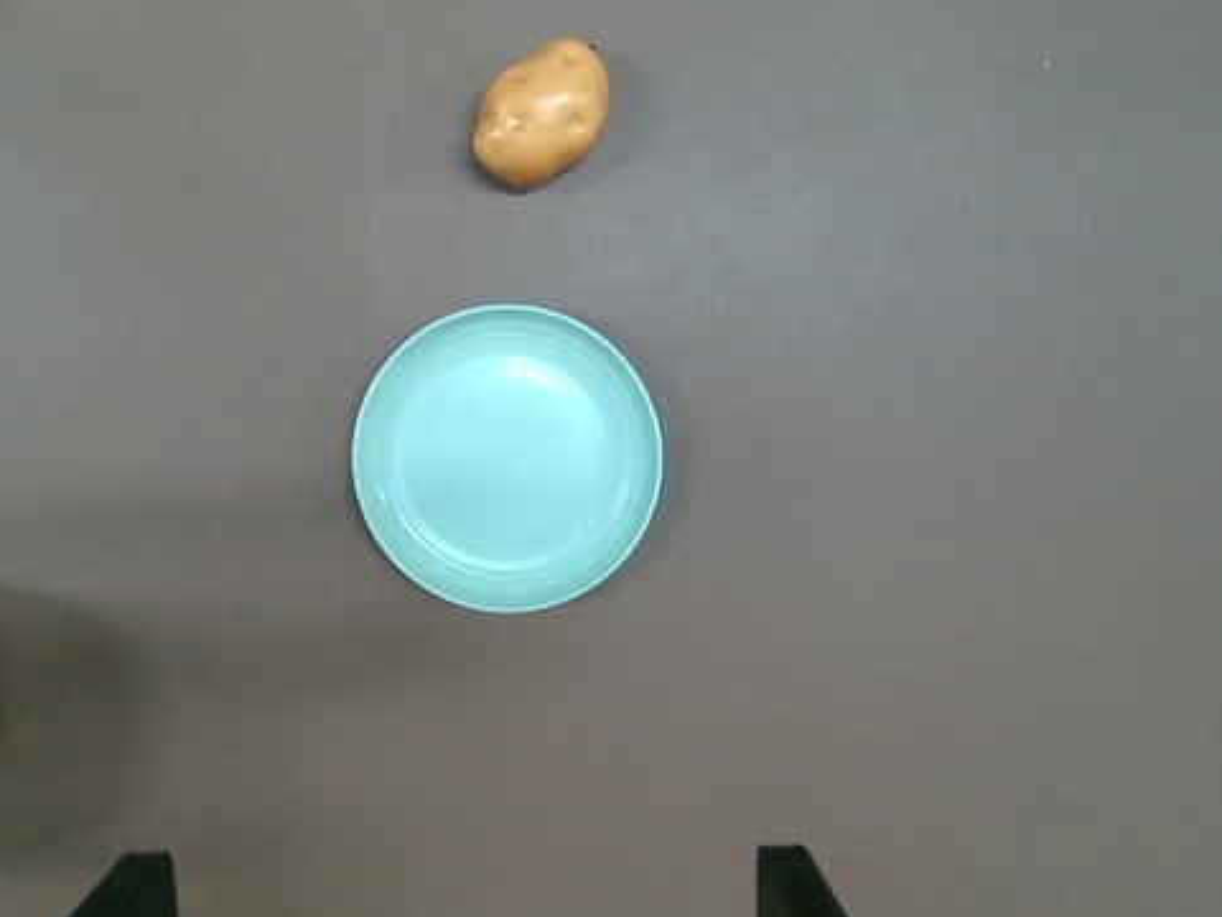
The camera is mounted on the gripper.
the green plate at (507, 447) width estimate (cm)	19.7
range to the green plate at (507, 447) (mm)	645
